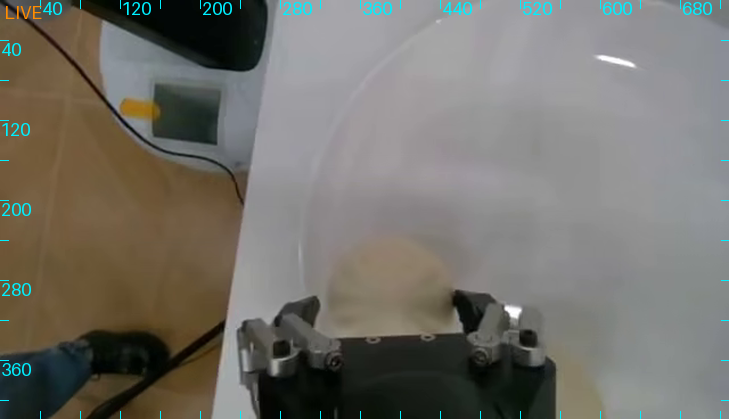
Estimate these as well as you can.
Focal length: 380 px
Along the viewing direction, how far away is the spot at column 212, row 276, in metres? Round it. 1.04 m
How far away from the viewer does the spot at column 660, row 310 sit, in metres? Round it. 0.23 m
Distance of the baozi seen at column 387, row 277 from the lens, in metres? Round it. 0.23 m
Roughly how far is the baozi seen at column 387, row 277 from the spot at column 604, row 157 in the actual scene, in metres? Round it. 0.16 m
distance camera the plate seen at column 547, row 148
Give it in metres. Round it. 0.24 m
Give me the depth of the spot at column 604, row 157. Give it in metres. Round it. 0.24 m
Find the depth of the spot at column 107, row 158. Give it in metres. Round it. 1.09 m
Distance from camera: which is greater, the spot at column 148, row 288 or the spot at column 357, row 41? The spot at column 148, row 288
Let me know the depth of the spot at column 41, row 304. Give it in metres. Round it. 1.10 m
